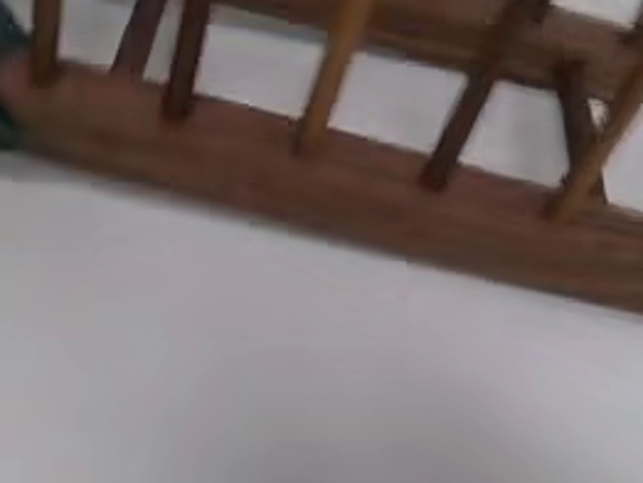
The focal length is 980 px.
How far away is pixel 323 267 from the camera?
0.289m

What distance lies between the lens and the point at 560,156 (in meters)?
0.340

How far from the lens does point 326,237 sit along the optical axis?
0.298m

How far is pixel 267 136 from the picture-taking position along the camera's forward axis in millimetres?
285

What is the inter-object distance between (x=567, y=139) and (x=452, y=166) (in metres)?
0.069

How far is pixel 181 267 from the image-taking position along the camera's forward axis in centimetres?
27.8

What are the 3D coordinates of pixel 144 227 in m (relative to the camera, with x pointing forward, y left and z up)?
(0.285, 0.052, 0.004)

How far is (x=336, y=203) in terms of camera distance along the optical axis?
285 millimetres

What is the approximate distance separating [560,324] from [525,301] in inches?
0.47

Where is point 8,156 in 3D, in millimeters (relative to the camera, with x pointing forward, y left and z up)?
(294, 96, 26)

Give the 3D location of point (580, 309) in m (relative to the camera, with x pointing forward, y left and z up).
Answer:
(0.297, -0.077, -0.021)

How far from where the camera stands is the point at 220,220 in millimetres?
294

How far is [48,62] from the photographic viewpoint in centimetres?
27.8

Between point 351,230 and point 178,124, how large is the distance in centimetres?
5.9

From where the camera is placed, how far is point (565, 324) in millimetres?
292
